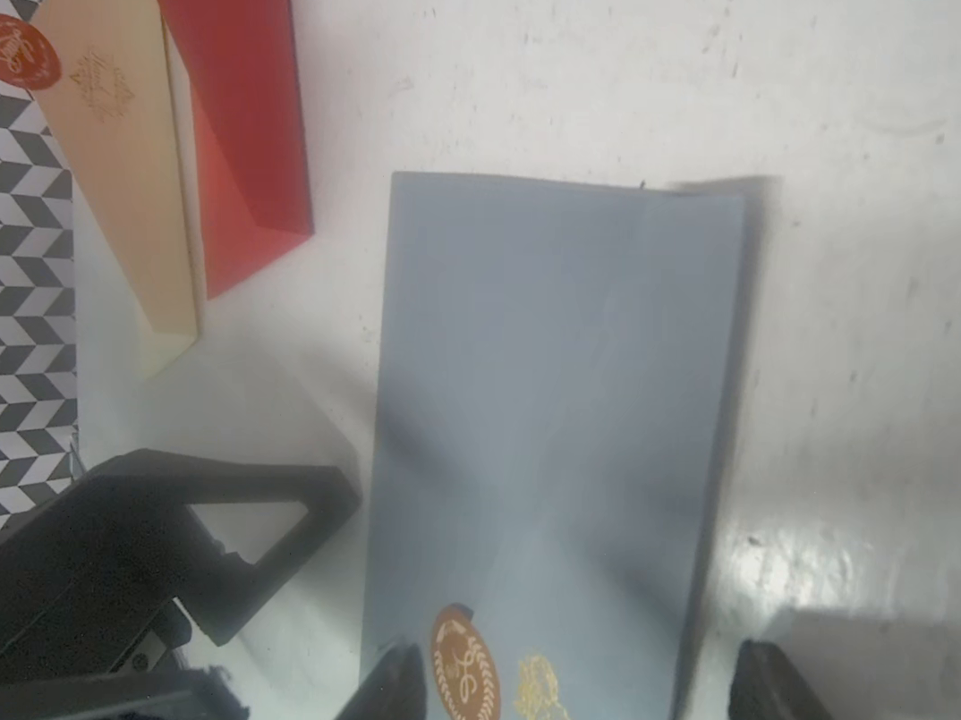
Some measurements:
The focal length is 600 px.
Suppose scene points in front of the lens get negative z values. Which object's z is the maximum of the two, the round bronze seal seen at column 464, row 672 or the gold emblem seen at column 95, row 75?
The round bronze seal
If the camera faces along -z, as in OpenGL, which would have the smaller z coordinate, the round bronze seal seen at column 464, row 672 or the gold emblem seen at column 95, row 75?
The gold emblem
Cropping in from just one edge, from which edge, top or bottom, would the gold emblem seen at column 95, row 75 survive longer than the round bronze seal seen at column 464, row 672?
Bottom
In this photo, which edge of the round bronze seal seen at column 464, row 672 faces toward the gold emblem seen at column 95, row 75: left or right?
Left
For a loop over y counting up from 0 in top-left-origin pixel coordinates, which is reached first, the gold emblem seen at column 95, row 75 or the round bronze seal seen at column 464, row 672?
The gold emblem
